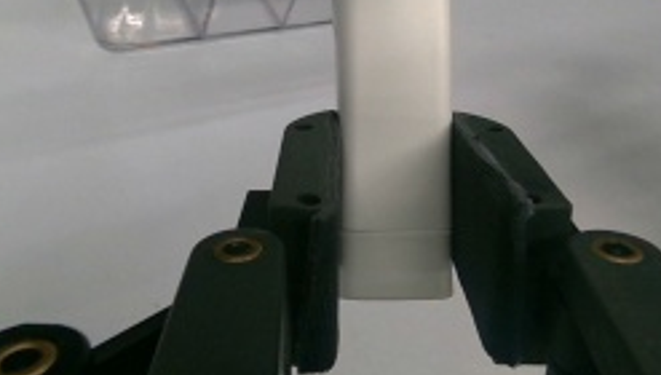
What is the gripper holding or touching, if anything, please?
The gripper is holding a smooth, white, elongated object between its jaws.

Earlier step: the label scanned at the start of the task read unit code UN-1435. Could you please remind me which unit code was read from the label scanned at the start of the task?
The unit code read from the label was UN-1435.

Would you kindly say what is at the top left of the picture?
A clear plastic container with dividers

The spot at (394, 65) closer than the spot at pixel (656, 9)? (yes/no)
yes

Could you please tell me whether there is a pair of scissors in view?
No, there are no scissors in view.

